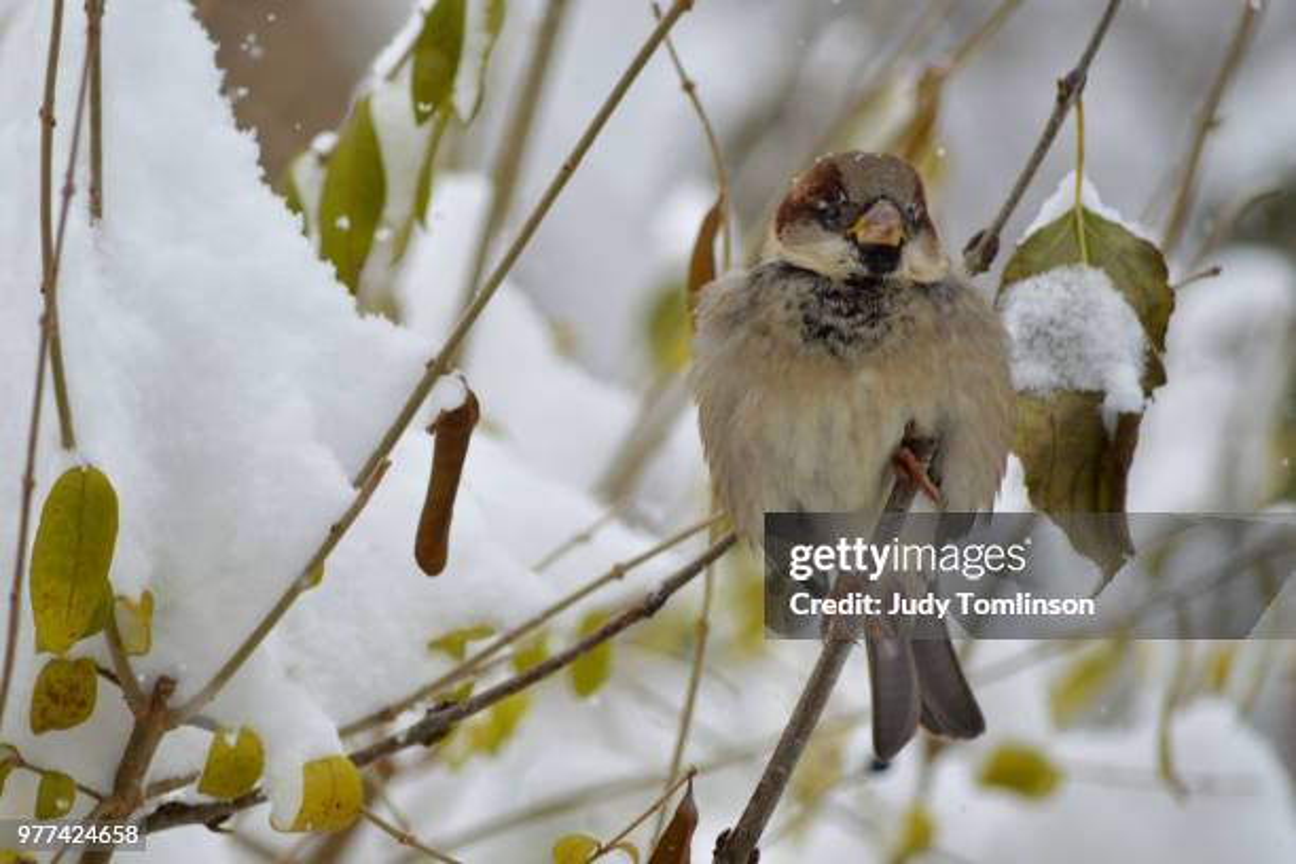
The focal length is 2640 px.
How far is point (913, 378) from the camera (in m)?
0.721
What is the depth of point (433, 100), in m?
0.639
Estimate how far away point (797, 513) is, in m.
0.757
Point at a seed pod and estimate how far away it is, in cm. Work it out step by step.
Pixel: (443, 481)
Endpoints: (426, 572), (464, 388)
Size in the image = √((464 - 426)² + (572 - 388)²) = 188 px
Actual size ≈ 4.1 cm
Depth = focal length · actual size / size in the image = 2640 · 4.1 / 188 = 57.6 cm
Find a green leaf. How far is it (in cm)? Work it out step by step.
Pixel: (1076, 418)
Endpoints: (1098, 214), (1106, 579)
Size in the image = √((1106 - 1098)² + (579 - 214)²) = 365 px
Actual size ≈ 8.7 cm
Depth = focal length · actual size / size in the image = 2640 · 8.7 / 365 = 62.9 cm
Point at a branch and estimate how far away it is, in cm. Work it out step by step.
Pixel: (462, 708)
Endpoints: (145, 831), (733, 543)
Size in the image = √((733 - 145)² + (831 - 543)²) = 655 px
Actual size ≈ 14.7 cm
Depth = focal length · actual size / size in the image = 2640 · 14.7 / 655 = 59.2 cm
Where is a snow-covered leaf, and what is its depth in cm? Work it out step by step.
Pixel: (352, 195)
Endpoints: (344, 282), (365, 98)
Size in the image = √((365 - 344)² + (282 - 98)²) = 185 px
Actual size ≈ 4.5 cm
Depth = focal length · actual size / size in the image = 2640 · 4.5 / 185 = 64.2 cm
